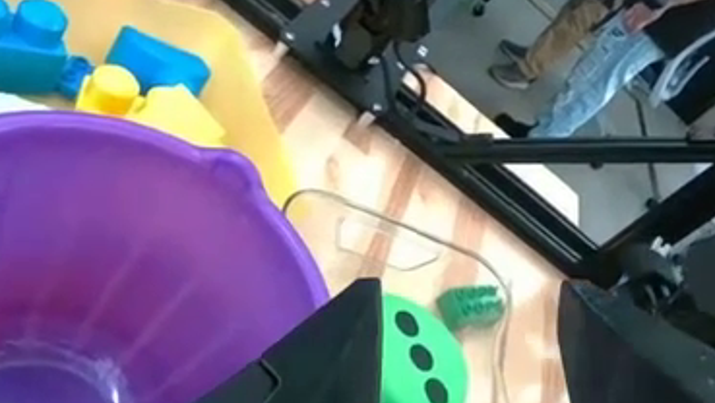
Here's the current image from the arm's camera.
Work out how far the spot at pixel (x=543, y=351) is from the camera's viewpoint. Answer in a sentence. The camera's distance to the spot at pixel (x=543, y=351) comes out to 579 mm.
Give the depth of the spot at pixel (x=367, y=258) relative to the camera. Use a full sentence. The camera is separated from the spot at pixel (x=367, y=258) by 516 mm.
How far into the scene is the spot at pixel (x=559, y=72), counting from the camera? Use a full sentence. In camera coordinates, the spot at pixel (x=559, y=72) has a depth of 3262 mm.
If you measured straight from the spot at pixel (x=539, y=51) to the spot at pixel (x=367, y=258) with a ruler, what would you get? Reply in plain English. Straight-line distance, the spot at pixel (x=539, y=51) to the spot at pixel (x=367, y=258): 3018 mm.
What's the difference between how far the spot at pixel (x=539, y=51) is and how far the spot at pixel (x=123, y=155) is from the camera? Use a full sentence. Relative to the spot at pixel (x=123, y=155), the spot at pixel (x=539, y=51) is further back by 2978 mm.
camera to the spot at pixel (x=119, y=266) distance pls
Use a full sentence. From the viewpoint of this photo, the spot at pixel (x=119, y=266) is 308 mm away.
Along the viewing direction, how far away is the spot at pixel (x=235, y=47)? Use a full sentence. From the look of it, the spot at pixel (x=235, y=47) is 477 mm from the camera.
